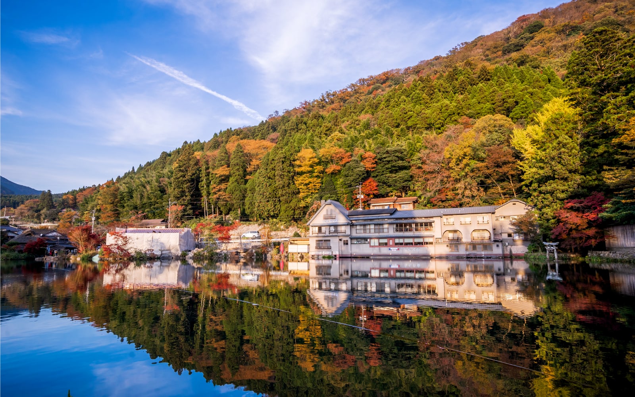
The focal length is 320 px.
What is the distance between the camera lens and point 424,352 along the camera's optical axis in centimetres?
547

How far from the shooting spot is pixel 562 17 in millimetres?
61062

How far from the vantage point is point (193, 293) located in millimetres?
11812

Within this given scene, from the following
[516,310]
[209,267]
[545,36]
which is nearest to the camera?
[516,310]

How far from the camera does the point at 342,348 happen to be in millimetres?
5730

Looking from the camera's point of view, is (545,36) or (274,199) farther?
(545,36)

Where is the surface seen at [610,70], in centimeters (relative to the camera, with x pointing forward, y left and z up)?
(2088, -1925, 843)

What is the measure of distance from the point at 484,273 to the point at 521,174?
18245 mm

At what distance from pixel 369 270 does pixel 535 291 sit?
33.1ft

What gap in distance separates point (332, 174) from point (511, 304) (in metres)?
30.9

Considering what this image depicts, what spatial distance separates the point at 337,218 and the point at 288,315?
22.3 m

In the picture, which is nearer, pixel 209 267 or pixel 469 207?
pixel 209 267

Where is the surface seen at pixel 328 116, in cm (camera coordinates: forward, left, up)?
(5672, -202, 1462)

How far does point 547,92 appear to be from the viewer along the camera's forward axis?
1479 inches

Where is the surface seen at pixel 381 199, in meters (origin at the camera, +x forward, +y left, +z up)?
(33.34, -6.72, -0.15)

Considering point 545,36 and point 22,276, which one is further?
point 545,36

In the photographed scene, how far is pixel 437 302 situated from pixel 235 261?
24.4 m

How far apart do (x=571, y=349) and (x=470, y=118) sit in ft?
134

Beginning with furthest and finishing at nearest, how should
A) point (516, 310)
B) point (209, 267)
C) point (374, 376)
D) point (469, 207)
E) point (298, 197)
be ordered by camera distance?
point (298, 197) → point (469, 207) → point (209, 267) → point (516, 310) → point (374, 376)

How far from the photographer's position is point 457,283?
13.0 metres

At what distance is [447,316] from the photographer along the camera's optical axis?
7746 mm

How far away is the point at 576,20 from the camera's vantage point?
2255 inches

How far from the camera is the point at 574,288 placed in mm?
11125
